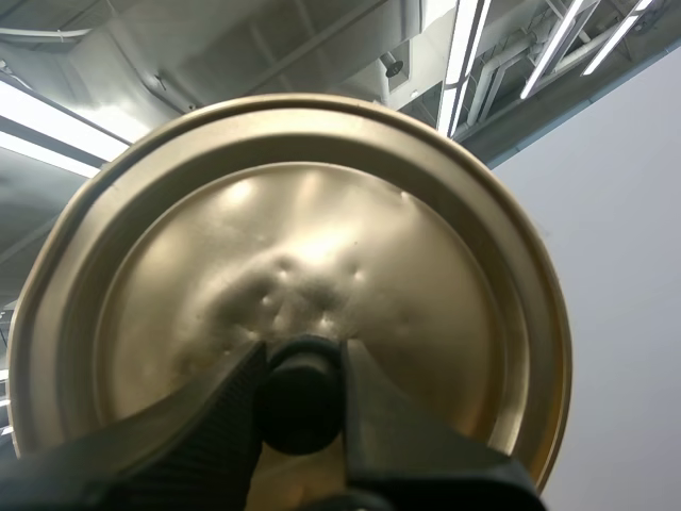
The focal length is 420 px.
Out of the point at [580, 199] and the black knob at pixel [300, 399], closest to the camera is the black knob at pixel [300, 399].
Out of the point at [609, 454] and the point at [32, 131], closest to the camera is the point at [32, 131].
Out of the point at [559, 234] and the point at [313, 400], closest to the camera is the point at [313, 400].
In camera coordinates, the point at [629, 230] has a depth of five hundred thirty-five millimetres.
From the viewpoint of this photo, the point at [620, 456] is four hundred ninety-three millimetres away.
